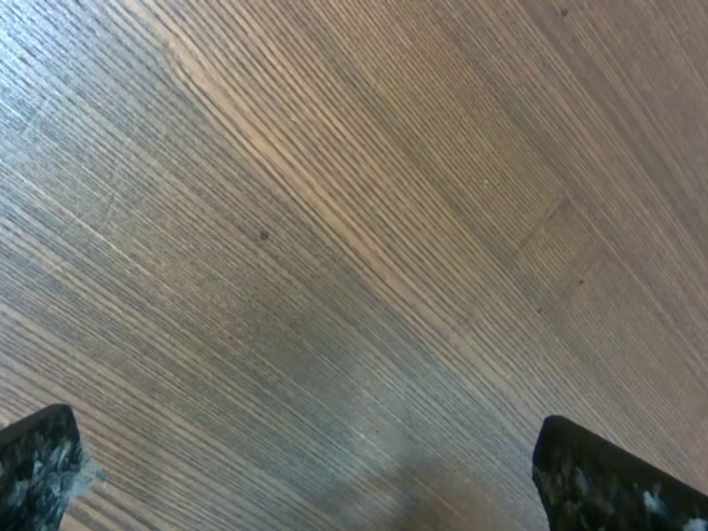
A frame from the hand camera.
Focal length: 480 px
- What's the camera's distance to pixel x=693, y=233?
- Looks like 28.4 centimetres.
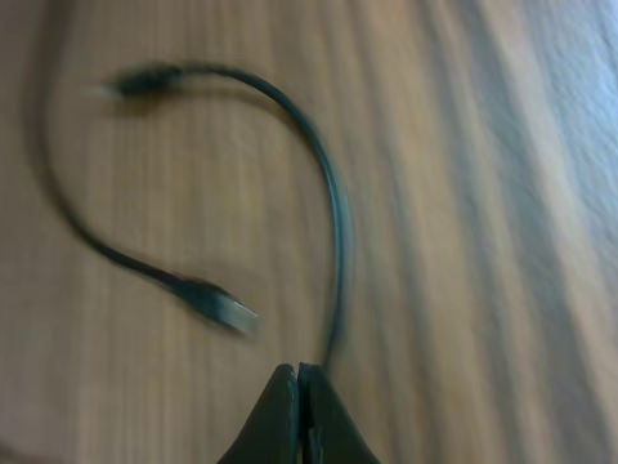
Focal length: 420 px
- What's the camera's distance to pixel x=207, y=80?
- Looks like 14.6 centimetres.
